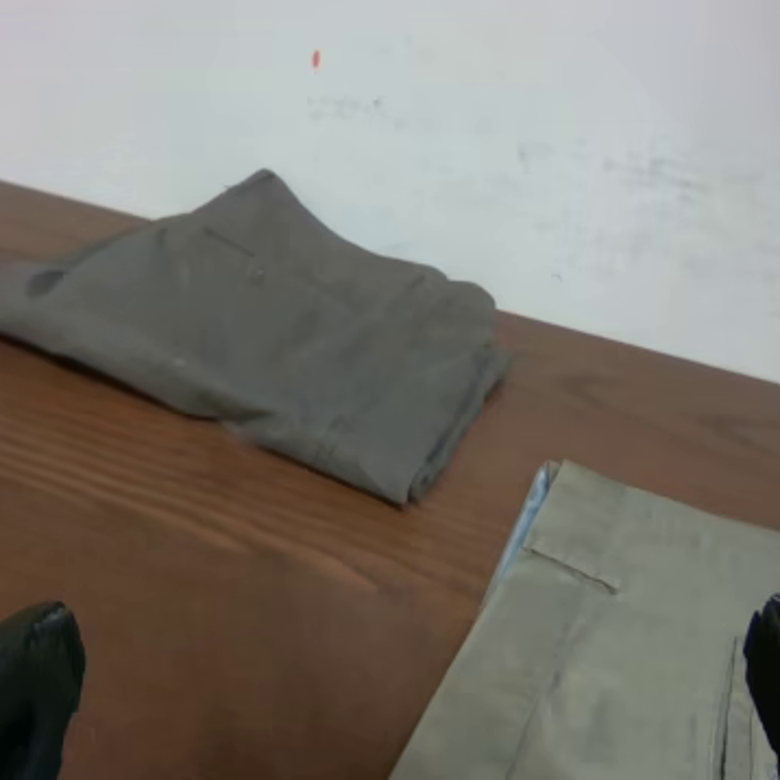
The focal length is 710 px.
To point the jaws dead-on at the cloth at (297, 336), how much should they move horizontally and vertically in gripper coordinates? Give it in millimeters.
left by 75mm and down by 94mm
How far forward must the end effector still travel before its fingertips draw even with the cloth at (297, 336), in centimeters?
34.4cm
